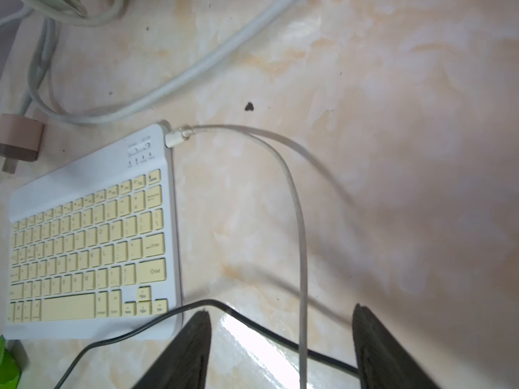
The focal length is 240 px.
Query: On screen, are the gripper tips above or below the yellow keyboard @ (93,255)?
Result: below
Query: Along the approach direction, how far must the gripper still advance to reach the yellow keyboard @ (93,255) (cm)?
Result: 10.3
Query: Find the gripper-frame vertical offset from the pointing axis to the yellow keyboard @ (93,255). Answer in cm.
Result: 5.9 down
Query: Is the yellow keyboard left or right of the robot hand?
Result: left
